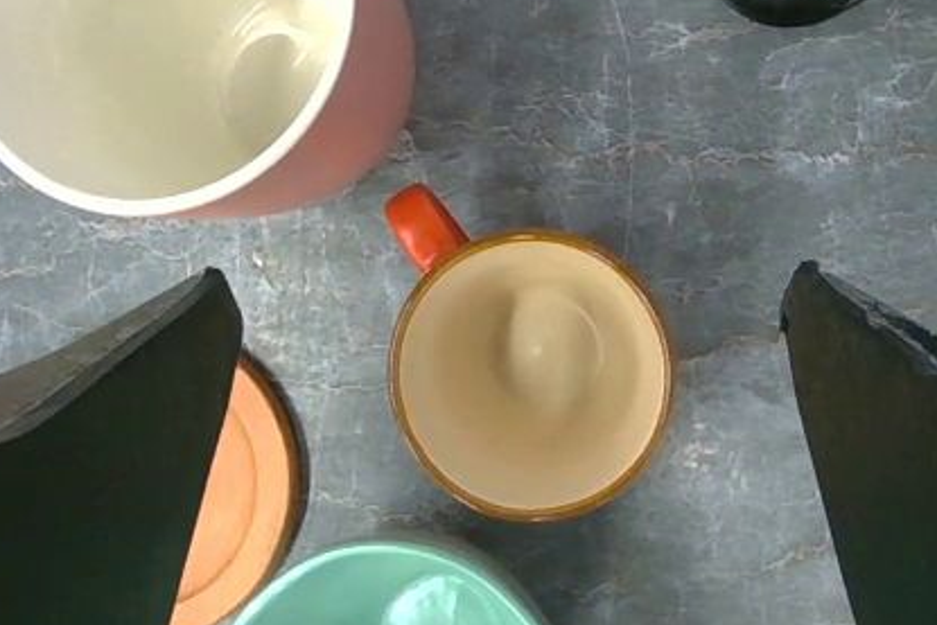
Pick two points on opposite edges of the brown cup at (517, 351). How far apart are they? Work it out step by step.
Real span ≈ 6.3 cm
Opposite edges: (390, 355), (670, 348)
Apparent span = √((670 − 390)² + (355 − 348)²) = 280 px
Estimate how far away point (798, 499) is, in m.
0.264
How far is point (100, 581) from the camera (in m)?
0.101
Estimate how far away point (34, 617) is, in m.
0.087
